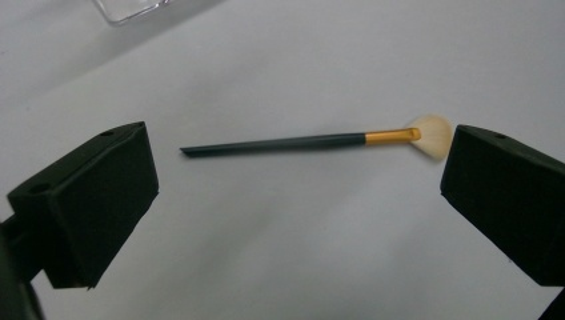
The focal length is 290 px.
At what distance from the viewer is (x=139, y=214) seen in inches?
3.11

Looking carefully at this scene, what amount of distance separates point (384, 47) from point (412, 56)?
0.83 inches

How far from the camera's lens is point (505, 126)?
18.9cm

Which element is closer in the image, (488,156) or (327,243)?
(488,156)

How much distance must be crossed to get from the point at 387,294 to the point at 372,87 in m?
0.127

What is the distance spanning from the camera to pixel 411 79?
0.655 feet

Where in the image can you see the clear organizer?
(129, 7)

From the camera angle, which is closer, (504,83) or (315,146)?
(315,146)

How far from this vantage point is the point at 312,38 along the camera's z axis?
208 millimetres

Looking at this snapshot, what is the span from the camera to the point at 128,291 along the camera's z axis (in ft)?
0.463

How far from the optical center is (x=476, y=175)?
0.253ft

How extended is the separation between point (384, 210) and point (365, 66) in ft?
0.333

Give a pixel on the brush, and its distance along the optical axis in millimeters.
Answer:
[300,142], 174 millimeters

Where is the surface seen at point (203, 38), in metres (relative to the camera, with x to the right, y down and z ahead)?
(-0.056, -0.086, 0.203)

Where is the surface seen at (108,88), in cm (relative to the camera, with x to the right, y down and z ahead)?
(-11.1, -4.6, 18.4)

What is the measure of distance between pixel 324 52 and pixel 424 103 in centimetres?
7.6

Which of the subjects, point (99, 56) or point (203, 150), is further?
point (99, 56)

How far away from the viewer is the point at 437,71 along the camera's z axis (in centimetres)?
20.3

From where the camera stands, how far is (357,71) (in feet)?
0.654
